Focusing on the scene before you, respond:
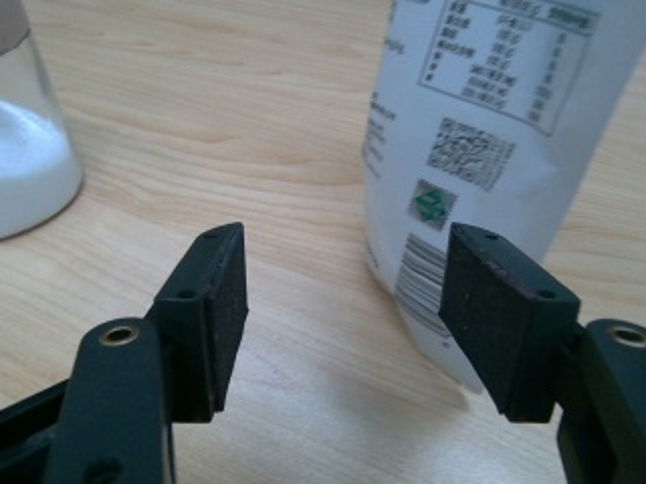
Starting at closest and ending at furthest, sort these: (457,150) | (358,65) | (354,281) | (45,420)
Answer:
1. (45,420)
2. (457,150)
3. (354,281)
4. (358,65)

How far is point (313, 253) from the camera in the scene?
197 mm

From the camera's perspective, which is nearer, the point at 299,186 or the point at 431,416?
the point at 431,416

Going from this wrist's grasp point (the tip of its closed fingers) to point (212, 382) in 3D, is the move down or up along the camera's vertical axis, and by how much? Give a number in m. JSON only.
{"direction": "down", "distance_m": 0.018}

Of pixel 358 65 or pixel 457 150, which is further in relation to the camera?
pixel 358 65

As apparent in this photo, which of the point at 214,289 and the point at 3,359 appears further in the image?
the point at 3,359

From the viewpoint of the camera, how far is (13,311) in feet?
0.54

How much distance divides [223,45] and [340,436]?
0.33m

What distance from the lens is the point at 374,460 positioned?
0.14 meters

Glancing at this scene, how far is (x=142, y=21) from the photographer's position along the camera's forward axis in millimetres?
392

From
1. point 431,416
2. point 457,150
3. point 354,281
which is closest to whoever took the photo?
point 457,150

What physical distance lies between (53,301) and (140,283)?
3.3 centimetres

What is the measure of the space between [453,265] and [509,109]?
0.151ft

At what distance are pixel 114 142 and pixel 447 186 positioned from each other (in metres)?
0.20

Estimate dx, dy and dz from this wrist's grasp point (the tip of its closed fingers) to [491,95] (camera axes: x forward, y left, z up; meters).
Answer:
(0.001, -0.038, 0.044)

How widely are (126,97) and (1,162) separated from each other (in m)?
0.13

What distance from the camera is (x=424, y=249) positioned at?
0.437 feet

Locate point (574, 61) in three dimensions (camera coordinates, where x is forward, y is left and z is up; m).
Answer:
(0.100, -0.057, 0.041)

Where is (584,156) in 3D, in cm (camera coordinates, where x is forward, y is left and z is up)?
(10.7, -6.3, 2.1)

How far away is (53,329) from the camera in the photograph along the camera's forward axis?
16.0 centimetres

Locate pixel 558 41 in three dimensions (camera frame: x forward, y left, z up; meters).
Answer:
(0.102, -0.054, 0.046)

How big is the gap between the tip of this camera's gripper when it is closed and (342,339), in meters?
0.06

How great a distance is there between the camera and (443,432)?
0.468ft

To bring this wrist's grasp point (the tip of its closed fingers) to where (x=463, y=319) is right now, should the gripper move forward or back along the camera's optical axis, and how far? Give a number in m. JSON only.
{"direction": "back", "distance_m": 0.020}

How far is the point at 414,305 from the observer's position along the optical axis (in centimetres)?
14.9

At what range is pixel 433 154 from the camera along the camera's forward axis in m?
0.13
